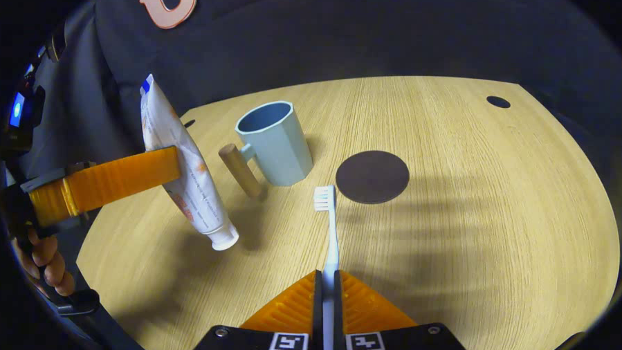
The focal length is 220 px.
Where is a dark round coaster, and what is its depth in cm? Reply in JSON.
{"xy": [373, 172], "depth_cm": 26.0}
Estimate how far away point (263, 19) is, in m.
0.384
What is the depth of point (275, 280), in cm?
19.1
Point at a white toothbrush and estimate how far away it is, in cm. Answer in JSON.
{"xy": [324, 193], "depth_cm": 16.3}
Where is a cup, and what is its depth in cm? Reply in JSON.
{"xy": [284, 162], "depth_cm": 25.3}
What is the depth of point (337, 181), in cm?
26.3
